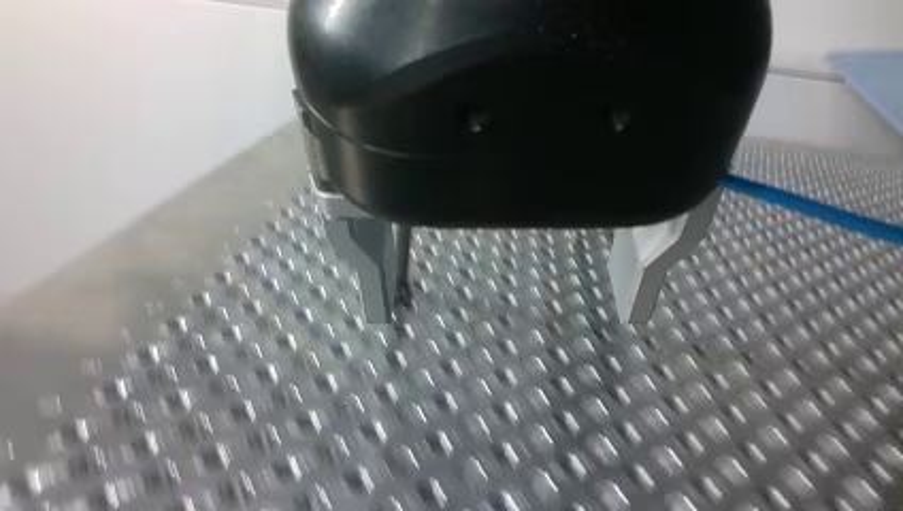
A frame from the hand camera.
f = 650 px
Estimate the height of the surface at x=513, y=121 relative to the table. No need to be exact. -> It's 11 cm up.
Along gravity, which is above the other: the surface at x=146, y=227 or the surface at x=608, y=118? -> The surface at x=608, y=118 is higher.
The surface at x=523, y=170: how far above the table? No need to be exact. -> It's 11 cm up.
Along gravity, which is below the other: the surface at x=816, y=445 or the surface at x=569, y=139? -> The surface at x=816, y=445 is lower.
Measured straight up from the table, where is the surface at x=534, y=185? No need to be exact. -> It's 11 cm up.
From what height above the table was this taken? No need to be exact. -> It's 13 cm up.
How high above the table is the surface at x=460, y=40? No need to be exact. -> It's 12 cm up.
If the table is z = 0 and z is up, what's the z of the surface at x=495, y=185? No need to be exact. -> It's 10 cm up.
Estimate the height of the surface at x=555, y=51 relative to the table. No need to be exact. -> Its height is 12 cm.
